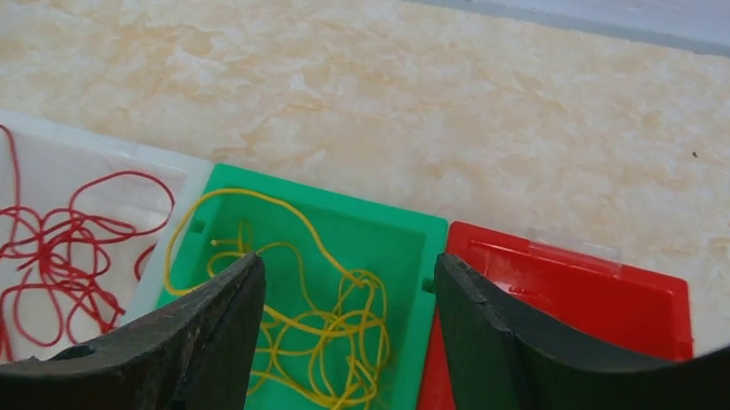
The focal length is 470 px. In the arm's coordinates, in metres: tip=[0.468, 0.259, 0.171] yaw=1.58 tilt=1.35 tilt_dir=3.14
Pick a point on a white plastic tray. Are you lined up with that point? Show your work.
White plastic tray: at (69, 155)
Spot straight below the gripper: (345, 332)
Gap right in the picture ≈ -0.144 m
Gap up in the picture ≈ 0.078 m
Picture right, in the arm's axes = (cos(yaw), sin(yaw)) = (cos(1.58), sin(1.58)) = (-0.009, 1.000)
Picture up, in the arm's axes = (-sin(yaw), cos(yaw)) = (-1.000, -0.009)
Move = gap right · picture right + gap up · picture up = -0.144 · (-0.009, 1.000) + 0.078 · (-1.000, -0.009) = (-0.077, -0.145) m
Goal = tip + move = (0.468, 0.259) + (-0.077, -0.145) = (0.391, 0.114) m
Length of the move = √((-0.077)² + (-0.145)²) = 0.164 m
Lined up (within 0.02 m)? 0.164 ≥ 0.02, so no
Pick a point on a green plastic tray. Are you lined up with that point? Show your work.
Green plastic tray: at (388, 240)
Spot straight below the gripper: (345, 332)
Gap right in the picture ≈ 0.019 m
Gap up in the picture ≈ 0.038 m
Picture right, in the arm's axes = (cos(yaw), sin(yaw)) = (cos(1.58), sin(1.58)) = (-0.009, 1.000)
Picture up, in the arm's axes = (-sin(yaw), cos(yaw)) = (-1.000, -0.009)
Move = gap right · picture right + gap up · picture up = 0.019 · (-0.009, 1.000) + 0.038 · (-1.000, -0.009) = (-0.038, 0.019) m
Goal = tip + move = (0.468, 0.259) + (-0.038, 0.019) = (0.430, 0.278) m
Length of the move = √((-0.038)² + 0.019²) = 0.042 m
Lined up (within 0.02 m)? 0.042 ≥ 0.02, so no
